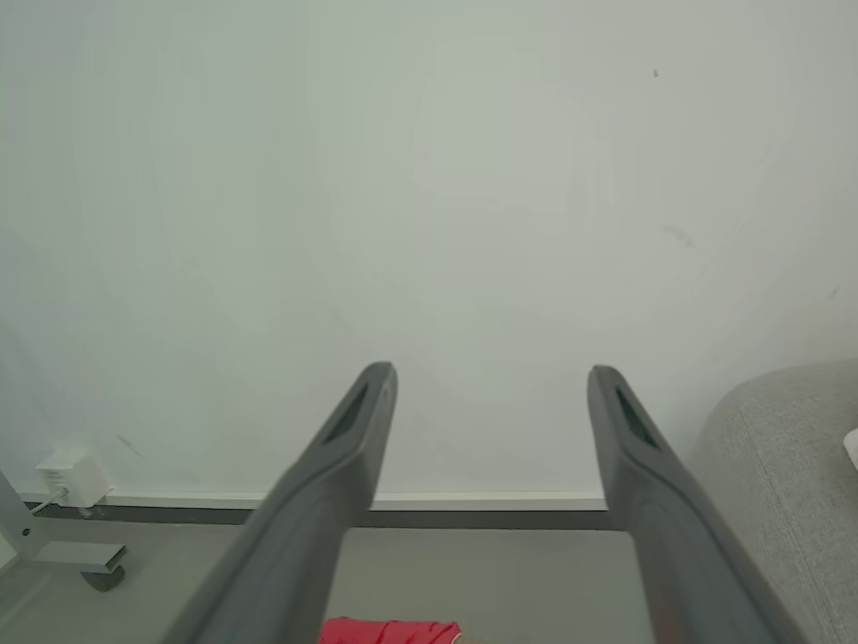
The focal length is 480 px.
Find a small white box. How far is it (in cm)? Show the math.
Position in the image: (71, 470)
Opposite edges: (59, 450), (90, 506)
Span in pixels = sqrt((90 - 59)^2 + (506 - 450)^2) = 64 px
True span ≈ 11.7 cm
Depth = focal length * true span / span in pixels = 480 * 11.7 / 64 = 87.8 cm
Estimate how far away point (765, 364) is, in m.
0.58
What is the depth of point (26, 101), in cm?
57.8
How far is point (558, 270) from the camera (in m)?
0.57
